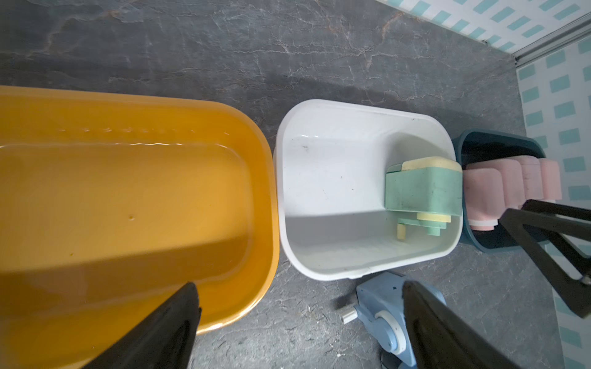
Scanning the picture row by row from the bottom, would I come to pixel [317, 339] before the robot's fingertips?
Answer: yes
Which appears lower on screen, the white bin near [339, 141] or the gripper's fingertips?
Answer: the gripper's fingertips
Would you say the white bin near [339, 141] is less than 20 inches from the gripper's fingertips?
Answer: yes
